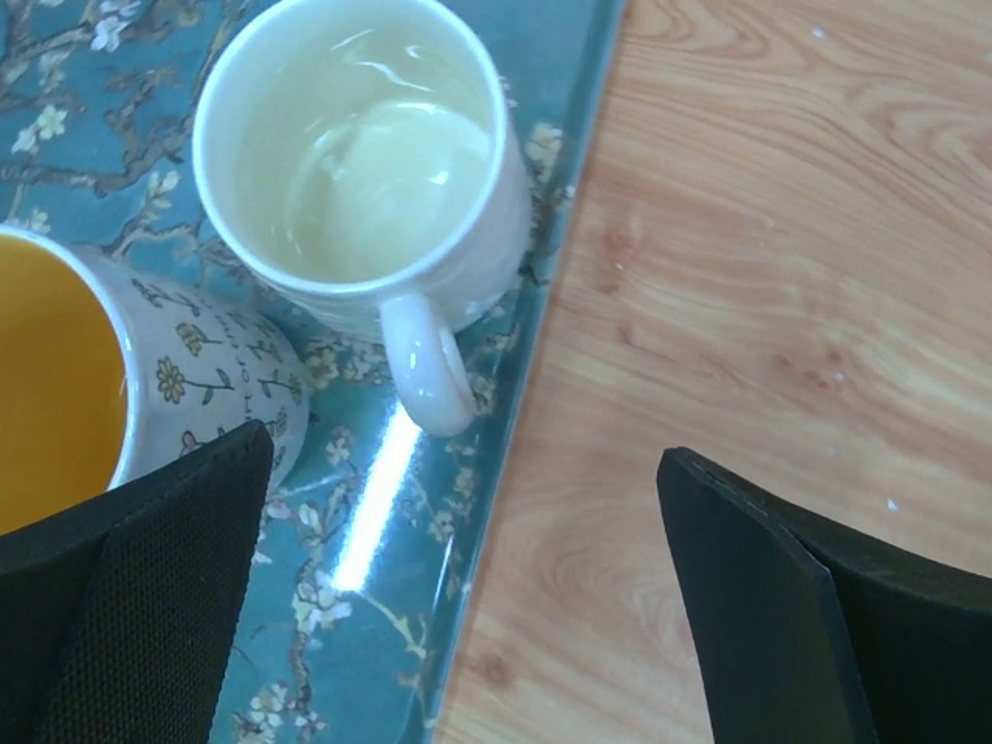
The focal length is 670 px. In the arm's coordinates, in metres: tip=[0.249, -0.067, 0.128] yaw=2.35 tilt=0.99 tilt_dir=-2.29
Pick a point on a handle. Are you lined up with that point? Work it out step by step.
Handle: pixel (428, 372)
Spot straight below the gripper: (497, 459)
Offset right in the image ~ -0.015 m
Offset up in the image ~ 0.025 m
Image right, in the arm's axes = (cos(yaw), sin(yaw)) = (cos(2.35), sin(2.35)) = (-0.703, 0.711)
Image up, in the arm's axes = (-sin(yaw), cos(yaw)) = (-0.711, -0.703)
Move = offset right * image right + offset up * image up = -0.015 * (-0.703, 0.711) + 0.025 * (-0.711, -0.703) = (-0.007, -0.028) m
Target = tip + move = (0.249, -0.067) + (-0.007, -0.028) = (0.242, -0.095) m
Length of the move = sqrt((-0.007)**2 + (-0.028)**2) = 0.029 m
Lined up (within 0.02 m)? 0.029 >= 0.02, so no
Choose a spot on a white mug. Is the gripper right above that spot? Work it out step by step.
White mug: pixel (278, 89)
Spot straight below the gripper: (497, 459)
Offset right in the image ~ -0.066 m
Offset up in the image ~ 0.115 m
Image right, in the arm's axes = (cos(yaw), sin(yaw)) = (cos(2.35), sin(2.35)) = (-0.703, 0.711)
Image up, in the arm's axes = (-sin(yaw), cos(yaw)) = (-0.711, -0.703)
Move = offset right * image right + offset up * image up = -0.066 * (-0.703, 0.711) + 0.115 * (-0.711, -0.703) = (-0.035, -0.128) m
Target = tip + move = (0.249, -0.067) + (-0.035, -0.128) = (0.214, -0.195) m
Length of the move = sqrt((-0.035)**2 + (-0.128)**2) = 0.133 m
Lined up (within 0.02 m)? 0.133 >= 0.02, so no
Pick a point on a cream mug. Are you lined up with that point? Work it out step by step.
Cream mug: pixel (27, 371)
Spot straight below the gripper: (497, 459)
Offset right in the image ~ -0.147 m
Offset up in the image ~ 0.025 m
Image right, in the arm's axes = (cos(yaw), sin(yaw)) = (cos(2.35), sin(2.35)) = (-0.703, 0.711)
Image up, in the arm's axes = (-sin(yaw), cos(yaw)) = (-0.711, -0.703)
Move = offset right * image right + offset up * image up = -0.147 * (-0.703, 0.711) + 0.025 * (-0.711, -0.703) = (0.086, -0.122) m
Target = tip + move = (0.249, -0.067) + (0.086, -0.122) = (0.335, -0.189) m
Length of the move = sqrt(0.086**2 + (-0.122)**2) = 0.149 m
Lined up (within 0.02 m)? 0.149 >= 0.02, so no
